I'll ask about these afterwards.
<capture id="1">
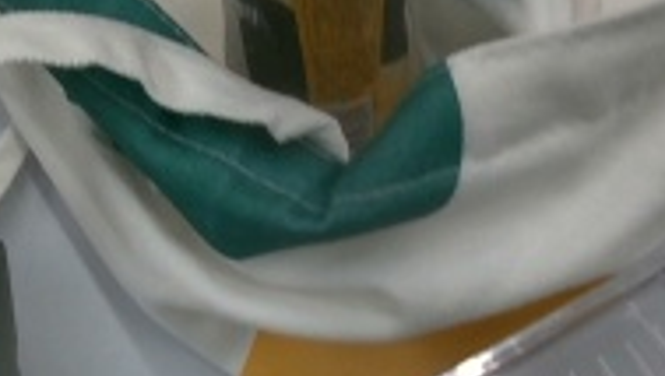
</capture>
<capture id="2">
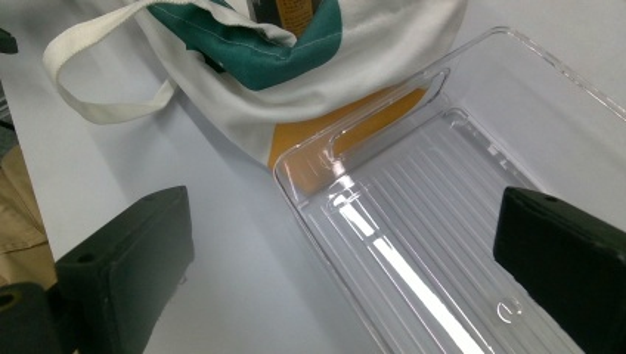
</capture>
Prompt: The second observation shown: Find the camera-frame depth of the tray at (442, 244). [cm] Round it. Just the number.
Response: 21

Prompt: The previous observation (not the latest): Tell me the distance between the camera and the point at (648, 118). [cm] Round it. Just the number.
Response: 17

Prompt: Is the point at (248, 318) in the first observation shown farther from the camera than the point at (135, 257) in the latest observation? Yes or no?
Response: Yes

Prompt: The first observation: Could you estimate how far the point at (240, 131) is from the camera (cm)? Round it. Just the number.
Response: 17

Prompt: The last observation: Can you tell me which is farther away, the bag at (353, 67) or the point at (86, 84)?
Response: point at (86, 84)

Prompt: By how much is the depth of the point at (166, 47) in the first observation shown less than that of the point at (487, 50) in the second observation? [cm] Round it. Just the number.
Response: 9

